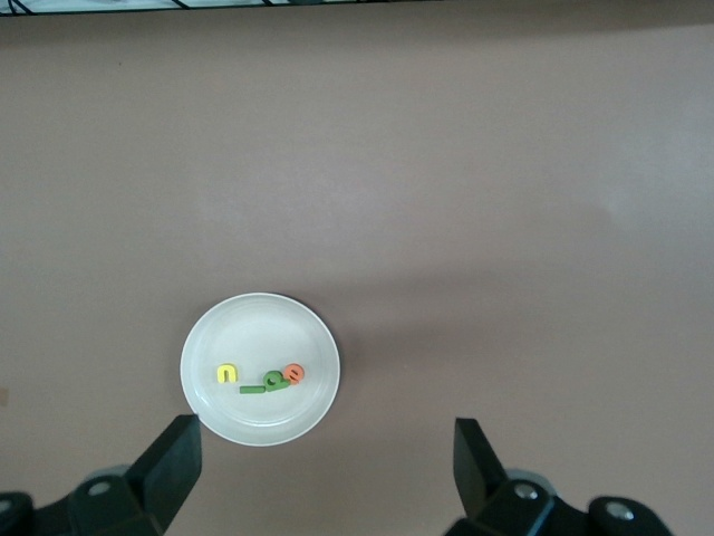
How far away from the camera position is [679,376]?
60.9cm

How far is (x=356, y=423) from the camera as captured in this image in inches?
22.90

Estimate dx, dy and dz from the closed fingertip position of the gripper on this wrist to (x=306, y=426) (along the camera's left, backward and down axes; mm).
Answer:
(58, -392, 142)

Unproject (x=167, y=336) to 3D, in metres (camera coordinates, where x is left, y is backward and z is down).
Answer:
(0.248, -0.556, 0.087)

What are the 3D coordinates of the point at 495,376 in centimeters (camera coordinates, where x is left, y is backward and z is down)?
(-18.6, -59.0, 14.7)

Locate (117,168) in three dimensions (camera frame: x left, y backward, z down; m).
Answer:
(0.303, -0.536, -0.127)

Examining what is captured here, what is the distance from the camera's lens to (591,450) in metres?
0.606

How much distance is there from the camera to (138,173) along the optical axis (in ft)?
1.767

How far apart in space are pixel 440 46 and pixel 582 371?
1.571 ft

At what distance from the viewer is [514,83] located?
22.17 inches

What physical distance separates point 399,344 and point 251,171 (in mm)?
296

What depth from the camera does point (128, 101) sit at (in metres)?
0.532

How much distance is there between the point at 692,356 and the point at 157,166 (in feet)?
2.534

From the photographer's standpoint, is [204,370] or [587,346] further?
[587,346]

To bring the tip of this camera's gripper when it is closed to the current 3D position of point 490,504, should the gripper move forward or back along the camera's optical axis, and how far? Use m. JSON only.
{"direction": "back", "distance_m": 0.061}

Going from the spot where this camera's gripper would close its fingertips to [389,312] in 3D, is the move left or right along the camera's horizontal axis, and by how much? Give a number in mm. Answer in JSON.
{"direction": "right", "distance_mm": 51}

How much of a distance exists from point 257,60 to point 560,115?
0.401 metres

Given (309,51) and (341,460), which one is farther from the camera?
(341,460)

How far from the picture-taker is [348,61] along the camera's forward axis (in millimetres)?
547

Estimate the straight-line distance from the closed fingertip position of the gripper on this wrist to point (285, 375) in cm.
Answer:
41.6

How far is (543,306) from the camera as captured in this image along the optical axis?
58.8 centimetres

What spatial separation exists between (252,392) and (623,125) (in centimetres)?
60.8

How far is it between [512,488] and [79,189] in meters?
0.599

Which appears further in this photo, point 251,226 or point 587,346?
point 587,346

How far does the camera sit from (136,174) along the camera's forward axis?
539mm
